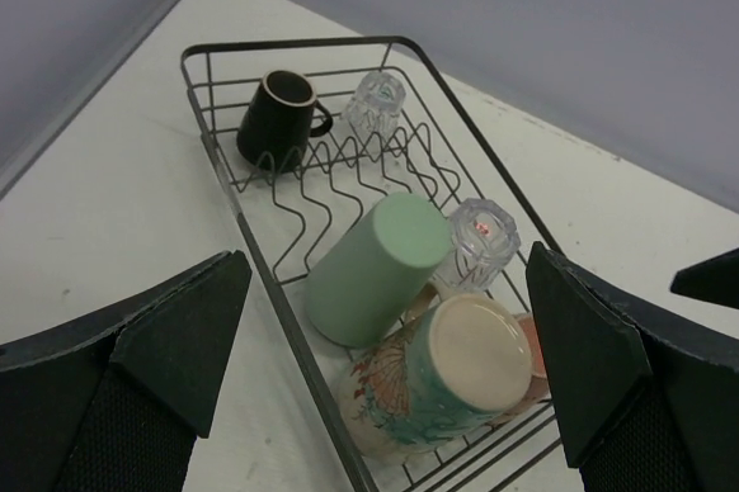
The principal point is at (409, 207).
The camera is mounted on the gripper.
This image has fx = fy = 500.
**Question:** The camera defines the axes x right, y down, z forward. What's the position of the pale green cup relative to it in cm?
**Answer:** (-2.2, 4.2, 33.1)

